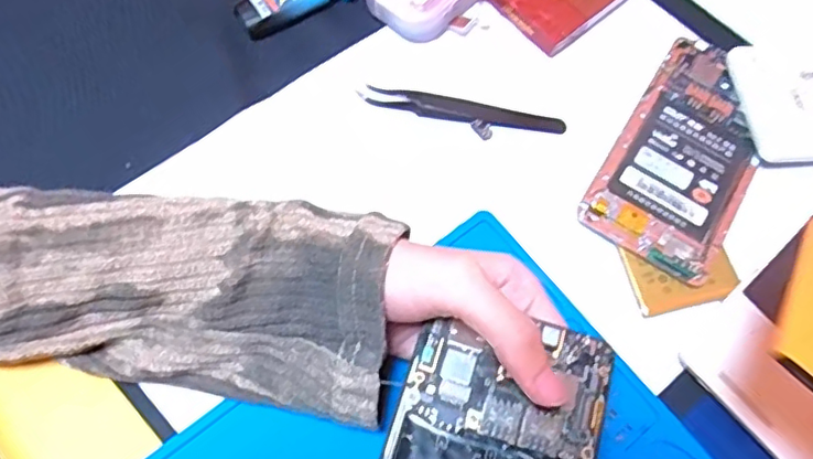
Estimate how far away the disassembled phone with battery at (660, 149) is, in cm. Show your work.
Edges: (724, 51), (616, 246)
True span across the line of sight ≈ 11.8 cm
Apparent span = √((724 − 616)² + (246 − 51)²) = 223 px
Focal length ≈ 640 px
Distance = focal length × true span / apparent span = 640 × 11.8 / 223 = 33.9 cm
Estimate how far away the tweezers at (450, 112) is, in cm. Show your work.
Edges: (359, 93), (566, 128)
True span across the line of sight ≈ 11.2 cm
Apparent span = √((566 − 359)² + (128 − 93)²) = 210 px
Distance = focal length × true span / apparent span = 640 × 11.2 / 210 = 34.1 cm
